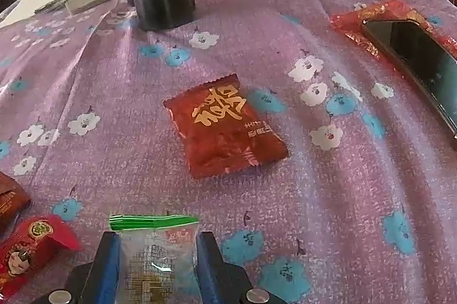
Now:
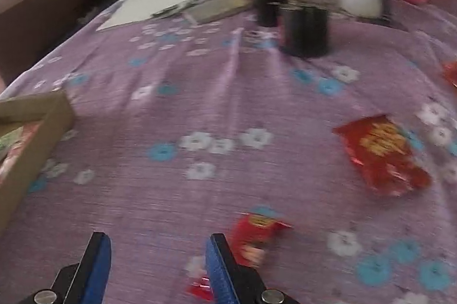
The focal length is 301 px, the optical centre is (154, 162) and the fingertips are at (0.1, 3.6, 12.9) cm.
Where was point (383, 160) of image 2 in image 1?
[212, 130]
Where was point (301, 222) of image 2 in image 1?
[106, 214]
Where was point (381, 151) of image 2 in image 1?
[210, 119]
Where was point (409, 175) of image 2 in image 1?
[249, 145]
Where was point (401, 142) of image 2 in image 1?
[239, 106]
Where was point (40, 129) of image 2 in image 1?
out of view
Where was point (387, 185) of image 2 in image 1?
[216, 161]
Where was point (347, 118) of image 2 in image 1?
[189, 88]
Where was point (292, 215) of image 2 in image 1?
[98, 207]
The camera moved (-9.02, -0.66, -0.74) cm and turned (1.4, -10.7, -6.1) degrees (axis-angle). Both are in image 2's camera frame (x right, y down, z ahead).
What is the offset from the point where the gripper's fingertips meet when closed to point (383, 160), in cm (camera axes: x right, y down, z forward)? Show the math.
In image 1: (212, 130)
Lens distortion: too large to triangulate
Estimated depth ≈ 15.5 cm
Right of the camera ≈ 15.0 cm
Down from the camera ≈ -0.2 cm
From the fingertips = (right, down, depth) − fingertips = (15.0, -0.2, 15.5) − (0.1, 3.6, 12.9) = (14.9, -3.8, 2.6) cm
Between the fingers? no
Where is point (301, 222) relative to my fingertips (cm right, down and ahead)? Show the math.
In image 1: (106, 214)
Lens distortion: too large to triangulate
Estimated depth ≈ 16.9 cm
Right of the camera ≈ 9.1 cm
Down from the camera ≈ 3.7 cm
From the fingertips = (right, down, depth) − fingertips = (9.1, 3.7, 16.9) − (0.1, 3.6, 12.9) = (9.0, 0.1, 4.0) cm
Between the fingers? no
